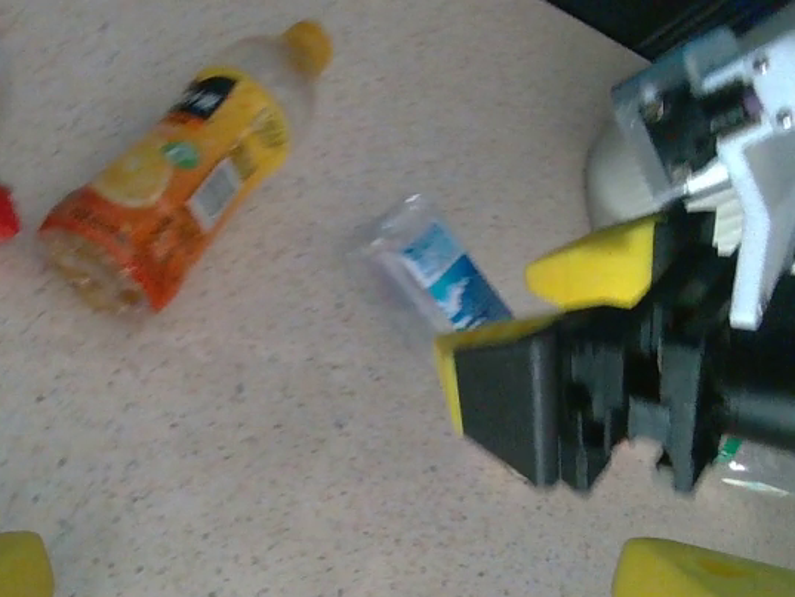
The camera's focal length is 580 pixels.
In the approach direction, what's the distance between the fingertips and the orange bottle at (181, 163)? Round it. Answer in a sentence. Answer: For the fingertips to be even with the orange bottle at (181, 163), the arm must advance 8 inches.
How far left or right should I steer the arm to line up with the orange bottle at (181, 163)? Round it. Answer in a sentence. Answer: The off-center distance of the orange bottle at (181, 163) from the gripper centerline is 3 inches left.
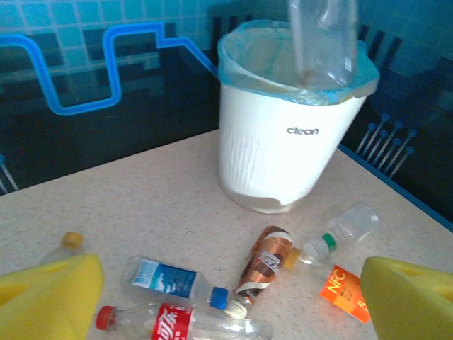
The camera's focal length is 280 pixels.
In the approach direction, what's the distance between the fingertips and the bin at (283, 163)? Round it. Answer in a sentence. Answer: For the fingertips to be even with the bin, the arm must advance 14 inches.
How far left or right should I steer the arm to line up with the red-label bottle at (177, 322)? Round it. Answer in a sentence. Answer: The off-center distance of the red-label bottle at (177, 322) from the gripper centerline is 3 inches left.
